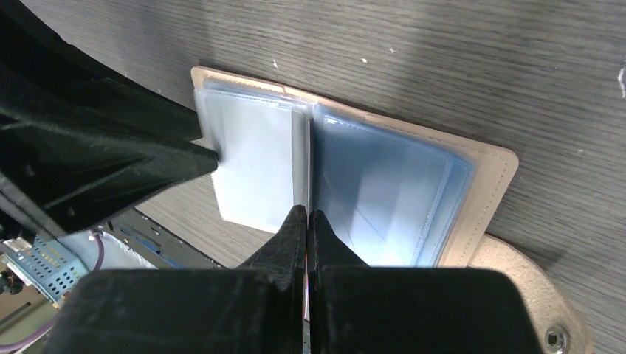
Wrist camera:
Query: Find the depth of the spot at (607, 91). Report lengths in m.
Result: The camera is 0.091 metres from the spot at (607, 91).
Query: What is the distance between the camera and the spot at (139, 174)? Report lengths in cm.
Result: It's roughly 16.1 centimetres from the lens.
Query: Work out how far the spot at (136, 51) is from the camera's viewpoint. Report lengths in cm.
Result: I'd estimate 20.1 centimetres.
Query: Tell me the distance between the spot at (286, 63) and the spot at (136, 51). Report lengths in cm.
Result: About 11.9 centimetres apart.
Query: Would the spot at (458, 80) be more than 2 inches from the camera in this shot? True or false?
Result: true
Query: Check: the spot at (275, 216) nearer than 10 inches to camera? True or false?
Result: true
